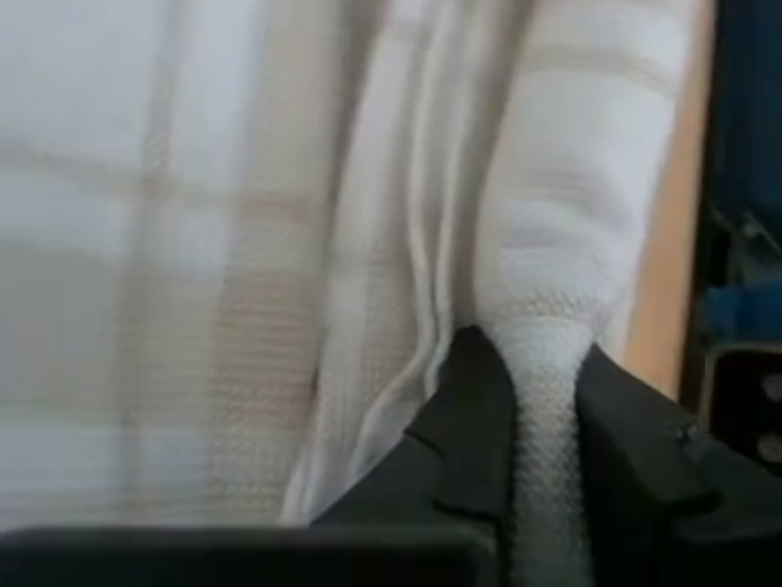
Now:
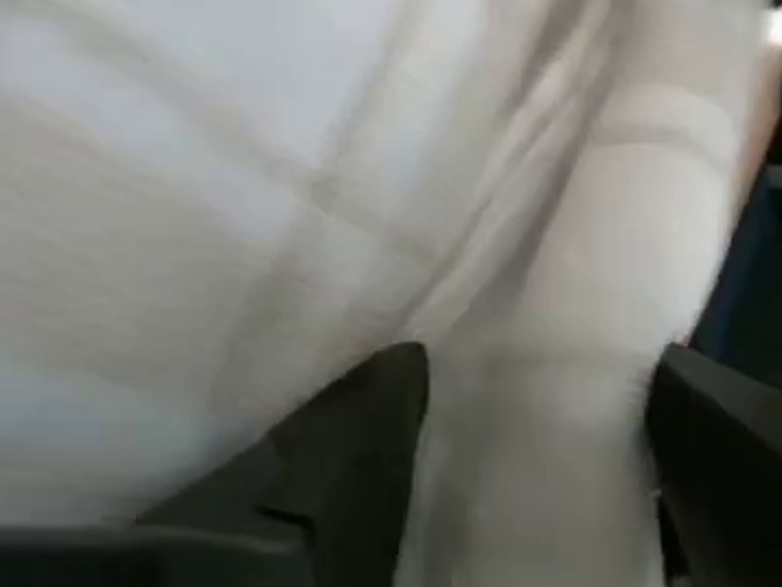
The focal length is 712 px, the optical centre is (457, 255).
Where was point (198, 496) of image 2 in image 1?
on the gripper
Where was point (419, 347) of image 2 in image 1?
on the gripper
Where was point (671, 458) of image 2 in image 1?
on the gripper
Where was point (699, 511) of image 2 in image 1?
on the gripper
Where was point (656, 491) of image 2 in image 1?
on the gripper
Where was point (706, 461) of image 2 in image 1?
on the gripper
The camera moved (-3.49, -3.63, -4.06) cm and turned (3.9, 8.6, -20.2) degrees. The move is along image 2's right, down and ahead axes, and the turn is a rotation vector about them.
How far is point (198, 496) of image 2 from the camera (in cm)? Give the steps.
Same point in image 1: it moves with the camera, so can't triangulate
Depth: about 6.1 cm
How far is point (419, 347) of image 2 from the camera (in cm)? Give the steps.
Same point in image 1: it moves with the camera, so can't triangulate
Depth: about 10.2 cm
